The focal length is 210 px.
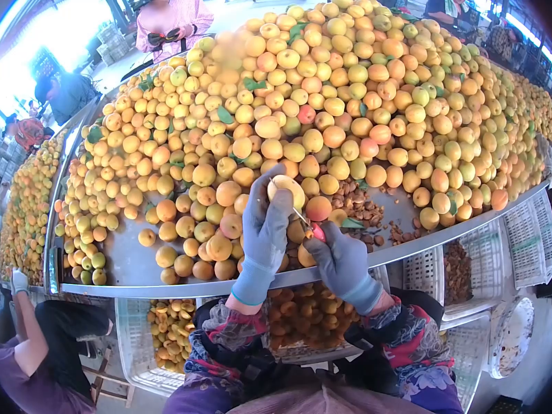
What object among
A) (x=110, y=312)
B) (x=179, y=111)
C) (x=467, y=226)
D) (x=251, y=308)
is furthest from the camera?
(x=110, y=312)

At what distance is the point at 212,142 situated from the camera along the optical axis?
1.434 ft

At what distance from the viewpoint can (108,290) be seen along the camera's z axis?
13.97 inches

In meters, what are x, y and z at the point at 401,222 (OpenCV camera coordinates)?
(0.274, 0.032, 0.404)

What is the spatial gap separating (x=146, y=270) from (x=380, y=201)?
568 mm

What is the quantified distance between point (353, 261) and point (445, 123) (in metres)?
0.403

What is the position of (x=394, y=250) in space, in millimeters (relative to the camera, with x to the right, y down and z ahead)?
(210, 78, 331)

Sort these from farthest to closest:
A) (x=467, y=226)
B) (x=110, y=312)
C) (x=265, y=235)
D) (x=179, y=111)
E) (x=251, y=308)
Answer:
(x=110, y=312) > (x=179, y=111) > (x=467, y=226) > (x=251, y=308) > (x=265, y=235)

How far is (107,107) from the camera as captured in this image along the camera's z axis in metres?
0.434

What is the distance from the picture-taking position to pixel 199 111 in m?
0.458

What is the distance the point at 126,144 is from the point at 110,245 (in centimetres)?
29.3

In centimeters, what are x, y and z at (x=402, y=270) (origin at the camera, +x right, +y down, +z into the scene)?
(51.3, 25.6, 72.0)

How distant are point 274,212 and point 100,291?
0.487 m

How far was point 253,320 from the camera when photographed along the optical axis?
0.256m

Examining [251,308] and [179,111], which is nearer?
[251,308]

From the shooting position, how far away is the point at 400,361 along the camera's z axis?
0.220 m

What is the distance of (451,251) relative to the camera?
0.664 metres

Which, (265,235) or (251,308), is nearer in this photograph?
(265,235)

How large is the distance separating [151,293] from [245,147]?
359 mm

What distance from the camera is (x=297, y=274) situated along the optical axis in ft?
1.355

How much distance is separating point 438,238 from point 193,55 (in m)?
0.694

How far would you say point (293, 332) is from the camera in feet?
1.778
